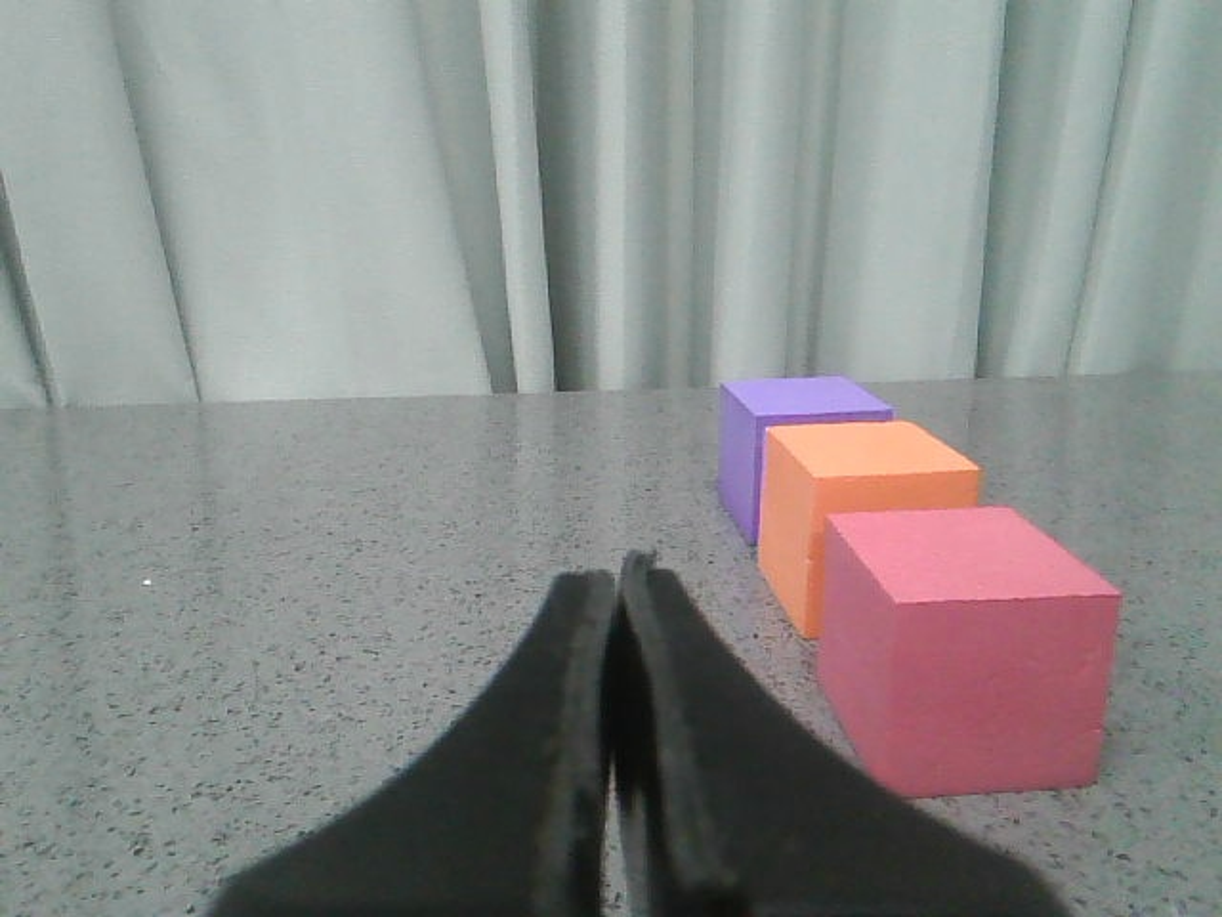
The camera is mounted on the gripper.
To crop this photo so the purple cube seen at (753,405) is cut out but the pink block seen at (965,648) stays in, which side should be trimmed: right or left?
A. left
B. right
A
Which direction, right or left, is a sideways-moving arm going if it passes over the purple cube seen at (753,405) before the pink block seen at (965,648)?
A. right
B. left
A
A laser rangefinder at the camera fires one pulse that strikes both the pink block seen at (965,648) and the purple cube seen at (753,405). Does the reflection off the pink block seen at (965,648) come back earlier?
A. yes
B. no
A
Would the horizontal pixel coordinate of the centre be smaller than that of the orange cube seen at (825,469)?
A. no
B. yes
B
